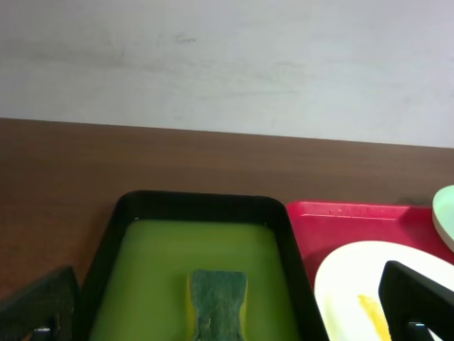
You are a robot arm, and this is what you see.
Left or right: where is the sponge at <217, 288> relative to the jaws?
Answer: Left.
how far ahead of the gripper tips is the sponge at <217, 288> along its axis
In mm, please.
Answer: 119 mm.
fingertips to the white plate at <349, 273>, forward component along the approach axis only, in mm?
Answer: 168 mm.
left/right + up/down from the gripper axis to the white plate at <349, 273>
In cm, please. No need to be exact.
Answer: 12 cm right / 16 cm down.
